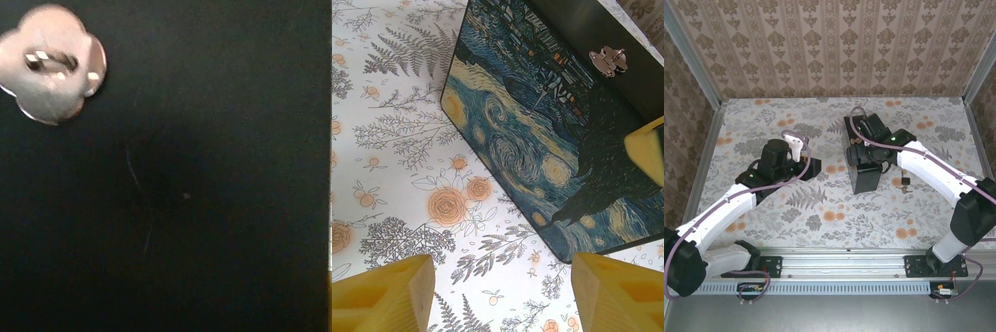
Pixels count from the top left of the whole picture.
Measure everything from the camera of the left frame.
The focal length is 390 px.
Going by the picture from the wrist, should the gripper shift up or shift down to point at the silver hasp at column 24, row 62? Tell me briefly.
In the picture, up.
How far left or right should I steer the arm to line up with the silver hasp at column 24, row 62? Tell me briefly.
Looks like 0.7 inches to the left.
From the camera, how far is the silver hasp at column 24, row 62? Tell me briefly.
Estimated at 3.0 inches.
